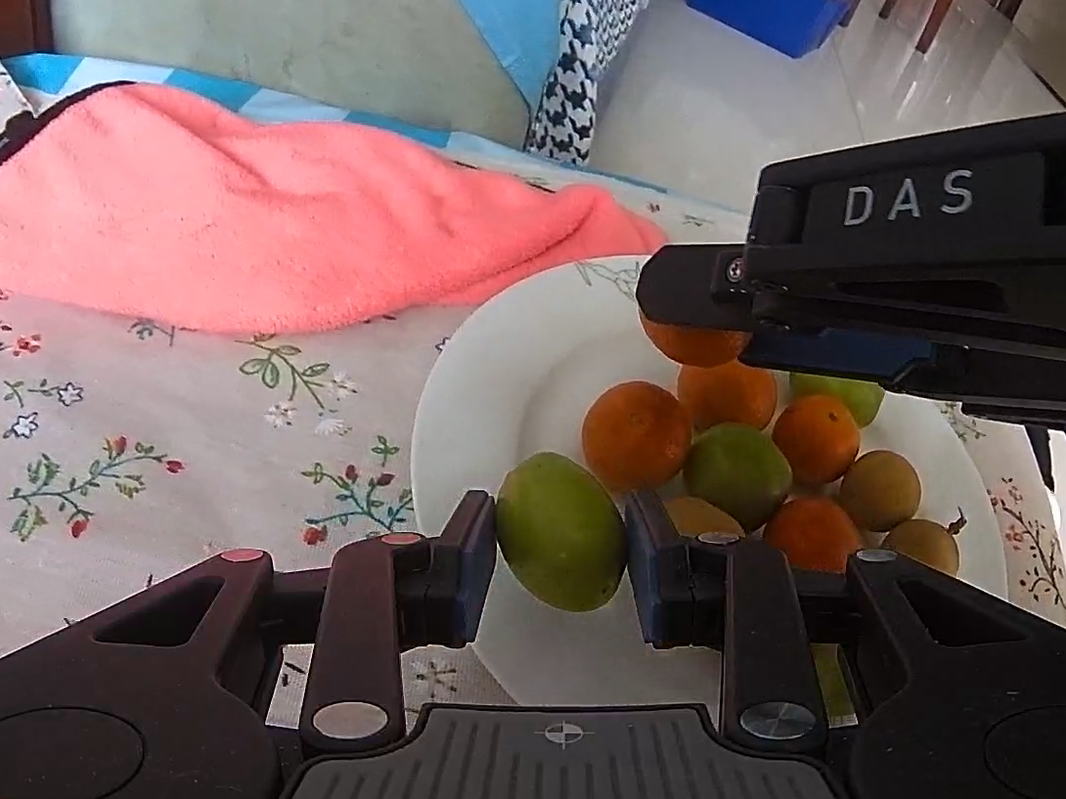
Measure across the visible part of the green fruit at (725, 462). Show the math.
True size ≈ 3.1 cm
Edge pixels: (694, 441), (782, 500)
Size in pixels = √((782 − 694)² + (500 − 441)²) = 106 px
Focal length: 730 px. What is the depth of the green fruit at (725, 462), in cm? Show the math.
Depth = focal length × true size ÷ size in pixels = 730 × 3.1 ÷ 106 = 21.3 cm
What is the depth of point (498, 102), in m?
0.36
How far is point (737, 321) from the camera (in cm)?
14.8
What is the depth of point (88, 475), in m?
0.17
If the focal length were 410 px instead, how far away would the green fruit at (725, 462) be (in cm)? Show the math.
Depth = focal length × true size ÷ size in pixels = 410 × 3.1 ÷ 106 = 12.0 cm
